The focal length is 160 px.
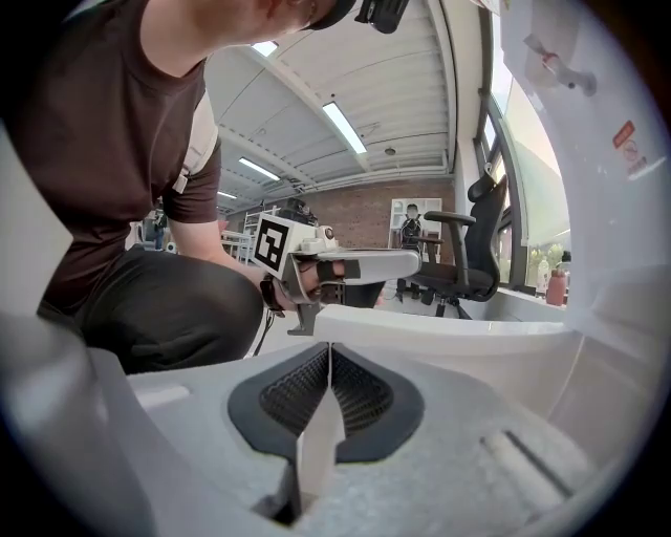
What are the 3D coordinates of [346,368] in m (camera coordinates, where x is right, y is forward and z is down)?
(0.008, 0.090, 0.066)

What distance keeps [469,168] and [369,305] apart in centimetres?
295.6

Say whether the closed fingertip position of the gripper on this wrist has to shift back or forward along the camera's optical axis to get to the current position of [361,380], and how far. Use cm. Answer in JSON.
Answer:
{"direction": "back", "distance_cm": 2.9}

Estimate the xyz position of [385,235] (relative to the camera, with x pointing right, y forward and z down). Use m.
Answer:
(1.233, 3.615, -0.718)

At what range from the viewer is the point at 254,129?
2.403 meters

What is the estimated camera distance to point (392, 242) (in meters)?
3.294

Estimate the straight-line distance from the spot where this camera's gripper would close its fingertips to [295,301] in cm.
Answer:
8.1

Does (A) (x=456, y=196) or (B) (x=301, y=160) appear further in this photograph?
(B) (x=301, y=160)

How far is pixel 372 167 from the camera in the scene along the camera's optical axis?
361.7cm

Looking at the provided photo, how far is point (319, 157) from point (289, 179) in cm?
133.9

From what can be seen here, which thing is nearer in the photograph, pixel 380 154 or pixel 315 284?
pixel 315 284

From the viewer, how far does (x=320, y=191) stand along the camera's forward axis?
4.688 metres

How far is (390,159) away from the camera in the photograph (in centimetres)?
322.1

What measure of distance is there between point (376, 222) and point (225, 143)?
4.055 meters

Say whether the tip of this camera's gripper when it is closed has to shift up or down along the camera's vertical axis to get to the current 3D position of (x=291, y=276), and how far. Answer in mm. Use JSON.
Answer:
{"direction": "up", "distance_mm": 41}

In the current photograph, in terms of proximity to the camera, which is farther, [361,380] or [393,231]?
[393,231]

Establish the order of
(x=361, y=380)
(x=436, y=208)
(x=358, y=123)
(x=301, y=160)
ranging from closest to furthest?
(x=361, y=380), (x=358, y=123), (x=436, y=208), (x=301, y=160)

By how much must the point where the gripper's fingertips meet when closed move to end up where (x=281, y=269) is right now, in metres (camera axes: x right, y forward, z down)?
(-0.051, 0.064, -0.049)

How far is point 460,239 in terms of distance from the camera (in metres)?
0.598

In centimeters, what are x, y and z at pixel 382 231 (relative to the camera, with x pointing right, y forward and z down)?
(117.2, 366.2, -82.8)

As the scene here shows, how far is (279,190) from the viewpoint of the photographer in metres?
4.784

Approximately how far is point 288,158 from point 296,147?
0.533 m

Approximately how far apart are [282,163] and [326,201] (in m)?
1.662

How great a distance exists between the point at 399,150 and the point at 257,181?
14.166 feet

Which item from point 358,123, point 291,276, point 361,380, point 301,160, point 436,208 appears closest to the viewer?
point 361,380

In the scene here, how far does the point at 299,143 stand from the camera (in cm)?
291.4

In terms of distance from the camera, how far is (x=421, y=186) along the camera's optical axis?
309.7cm
